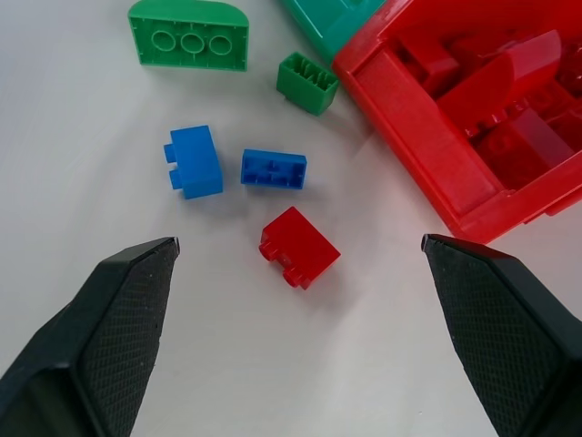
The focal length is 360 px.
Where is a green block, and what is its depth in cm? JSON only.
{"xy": [193, 34], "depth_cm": 19.2}
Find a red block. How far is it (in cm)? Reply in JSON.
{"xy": [292, 243], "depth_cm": 16.4}
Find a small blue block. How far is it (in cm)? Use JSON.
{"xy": [267, 168], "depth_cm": 18.3}
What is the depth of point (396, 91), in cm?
17.8
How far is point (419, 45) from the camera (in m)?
0.185
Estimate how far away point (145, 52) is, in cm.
20.5
